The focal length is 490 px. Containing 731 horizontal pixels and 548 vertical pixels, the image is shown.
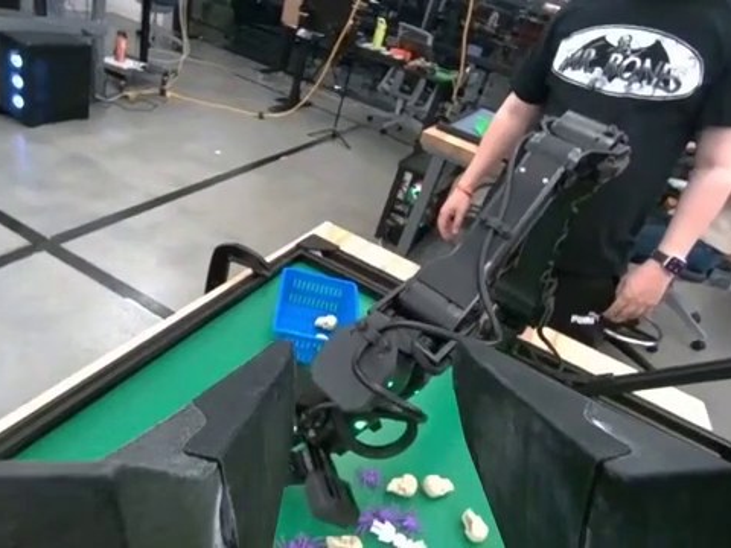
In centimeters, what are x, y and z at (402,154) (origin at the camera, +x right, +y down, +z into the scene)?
(34.1, -113.0, 470.7)

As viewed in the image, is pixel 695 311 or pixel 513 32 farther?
pixel 513 32

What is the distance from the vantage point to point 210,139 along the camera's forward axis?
3.57 metres

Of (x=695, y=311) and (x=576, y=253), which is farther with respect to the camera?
(x=695, y=311)

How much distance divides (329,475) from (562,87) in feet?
2.79

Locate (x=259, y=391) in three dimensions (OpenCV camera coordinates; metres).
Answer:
(-0.017, 0.019, 0.077)

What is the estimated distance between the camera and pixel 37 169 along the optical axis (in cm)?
248.3

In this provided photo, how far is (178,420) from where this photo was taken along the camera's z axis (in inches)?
2.65

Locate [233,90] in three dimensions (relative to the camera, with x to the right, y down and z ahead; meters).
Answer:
(-1.337, -1.853, 4.890)

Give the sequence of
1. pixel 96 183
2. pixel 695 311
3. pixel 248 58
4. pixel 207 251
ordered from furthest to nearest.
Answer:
1. pixel 248 58
2. pixel 695 311
3. pixel 96 183
4. pixel 207 251

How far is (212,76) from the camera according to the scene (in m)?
5.07

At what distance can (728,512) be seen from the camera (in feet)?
0.14

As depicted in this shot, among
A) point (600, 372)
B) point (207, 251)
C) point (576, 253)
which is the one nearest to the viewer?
point (600, 372)

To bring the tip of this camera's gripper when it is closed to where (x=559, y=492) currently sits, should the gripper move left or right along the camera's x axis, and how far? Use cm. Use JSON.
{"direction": "right", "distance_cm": 2.4}

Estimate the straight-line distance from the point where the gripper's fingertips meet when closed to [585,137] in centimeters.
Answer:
47.0

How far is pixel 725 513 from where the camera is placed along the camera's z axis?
44mm

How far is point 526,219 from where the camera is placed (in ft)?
1.54

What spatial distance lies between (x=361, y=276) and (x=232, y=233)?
180.3 centimetres

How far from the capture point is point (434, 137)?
78.62 inches

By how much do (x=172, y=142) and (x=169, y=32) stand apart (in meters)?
2.41

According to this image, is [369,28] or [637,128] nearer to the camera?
[637,128]

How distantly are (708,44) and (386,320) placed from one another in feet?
2.62

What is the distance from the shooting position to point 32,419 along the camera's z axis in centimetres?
45.4

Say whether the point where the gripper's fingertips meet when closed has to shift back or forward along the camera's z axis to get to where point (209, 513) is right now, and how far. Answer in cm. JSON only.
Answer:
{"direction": "back", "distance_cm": 5.5}

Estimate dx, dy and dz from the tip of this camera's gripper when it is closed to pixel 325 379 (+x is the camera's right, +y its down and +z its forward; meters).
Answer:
(-0.035, 0.064, 0.281)

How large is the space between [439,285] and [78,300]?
1.74 meters

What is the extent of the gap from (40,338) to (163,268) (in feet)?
2.05
